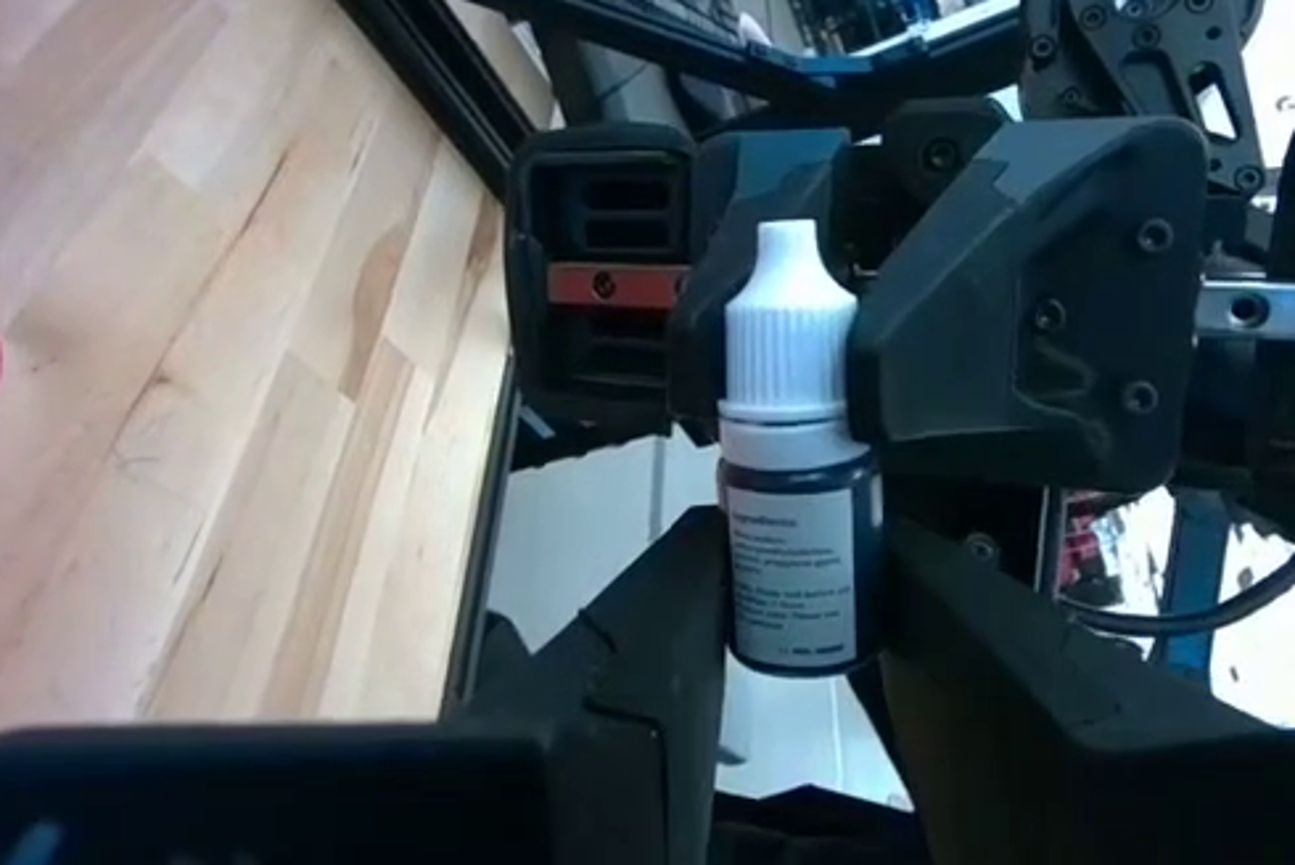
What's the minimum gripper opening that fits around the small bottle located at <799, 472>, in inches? 0.6
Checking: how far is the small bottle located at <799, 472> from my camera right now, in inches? 3.4
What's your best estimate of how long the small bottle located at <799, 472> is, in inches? 1.9
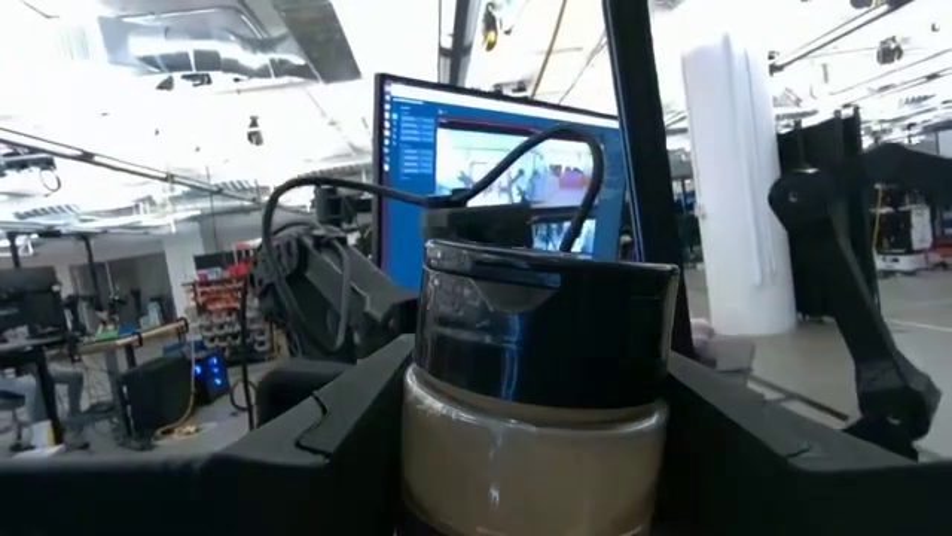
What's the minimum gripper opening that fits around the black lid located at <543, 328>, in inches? 0.9
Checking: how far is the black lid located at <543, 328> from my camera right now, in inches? 2.8
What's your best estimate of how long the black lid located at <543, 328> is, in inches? 1.6
